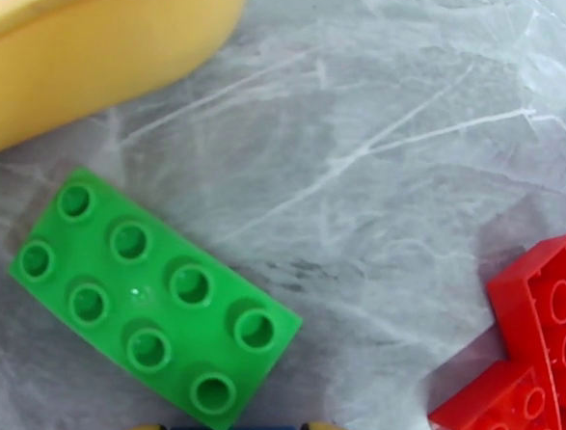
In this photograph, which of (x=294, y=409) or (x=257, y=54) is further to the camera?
(x=257, y=54)

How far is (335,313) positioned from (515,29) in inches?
6.01

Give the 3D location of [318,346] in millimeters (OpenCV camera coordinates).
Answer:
(10, 35, 104)

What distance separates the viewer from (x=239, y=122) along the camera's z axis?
113 mm

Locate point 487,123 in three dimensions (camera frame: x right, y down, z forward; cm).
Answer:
(7.4, -3.3, 12.9)

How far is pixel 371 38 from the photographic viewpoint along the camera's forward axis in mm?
128

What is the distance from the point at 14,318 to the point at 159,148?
0.210 feet

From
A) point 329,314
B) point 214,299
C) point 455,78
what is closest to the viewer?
point 214,299

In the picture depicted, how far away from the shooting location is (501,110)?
13.2cm

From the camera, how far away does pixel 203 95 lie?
114mm

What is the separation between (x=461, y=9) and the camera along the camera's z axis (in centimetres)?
14.1

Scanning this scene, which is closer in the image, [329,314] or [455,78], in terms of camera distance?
[329,314]

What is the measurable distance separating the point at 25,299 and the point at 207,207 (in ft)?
0.190

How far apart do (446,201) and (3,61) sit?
122mm

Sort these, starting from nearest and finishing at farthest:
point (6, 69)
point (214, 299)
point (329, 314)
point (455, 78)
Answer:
point (6, 69) → point (214, 299) → point (329, 314) → point (455, 78)

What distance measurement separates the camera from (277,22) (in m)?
0.123

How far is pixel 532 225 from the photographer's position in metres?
0.124

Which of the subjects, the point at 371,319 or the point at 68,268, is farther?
the point at 371,319

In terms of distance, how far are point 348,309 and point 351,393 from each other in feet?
0.078

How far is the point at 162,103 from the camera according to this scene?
11.1 cm

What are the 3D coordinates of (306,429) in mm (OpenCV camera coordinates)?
(6, 49, 84)

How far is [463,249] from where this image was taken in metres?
0.117

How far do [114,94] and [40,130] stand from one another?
0.024 metres
